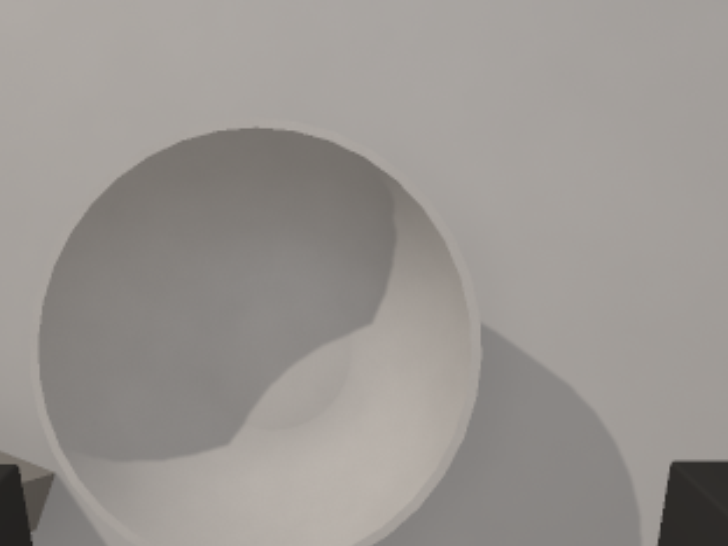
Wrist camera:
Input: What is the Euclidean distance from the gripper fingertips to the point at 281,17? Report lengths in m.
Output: 0.219 metres
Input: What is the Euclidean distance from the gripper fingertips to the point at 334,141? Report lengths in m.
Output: 0.139 metres
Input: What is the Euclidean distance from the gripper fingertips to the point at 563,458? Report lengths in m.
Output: 0.163 metres
